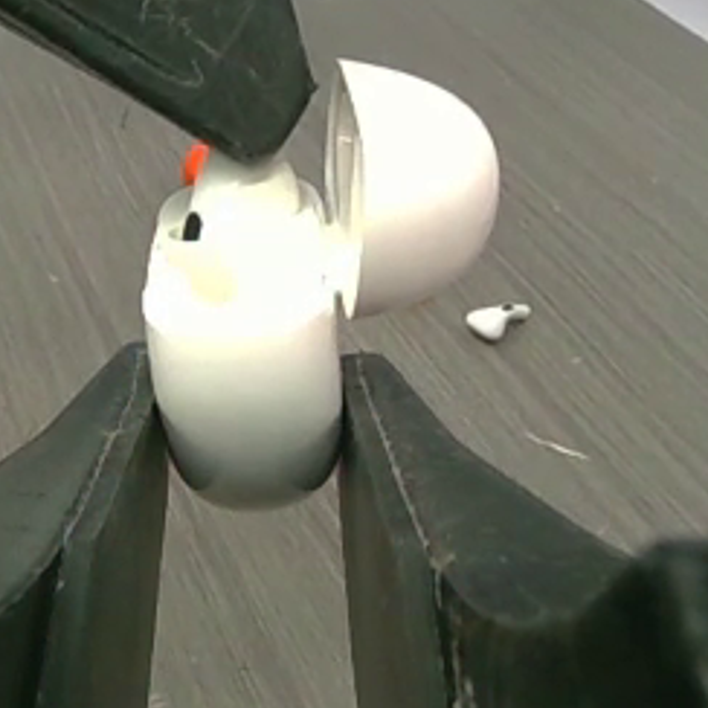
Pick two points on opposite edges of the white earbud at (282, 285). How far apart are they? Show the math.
Actual size ≈ 4.9 cm
Edge pixels: (171, 449), (421, 82)
Size in the image = √((421 − 171)² + (449 − 82)²) = 444 px
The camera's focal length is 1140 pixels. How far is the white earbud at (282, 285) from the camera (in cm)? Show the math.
Distance from the camera = focal length × actual size ÷ size in the image = 1140 × 4.9 ÷ 444 = 12.6 cm
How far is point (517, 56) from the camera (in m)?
0.727
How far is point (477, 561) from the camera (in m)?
0.077
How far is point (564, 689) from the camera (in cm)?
4.6
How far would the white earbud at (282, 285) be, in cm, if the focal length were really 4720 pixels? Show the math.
Distance from the camera = focal length × actual size ÷ size in the image = 4720 × 4.9 ÷ 444 = 52.1 cm
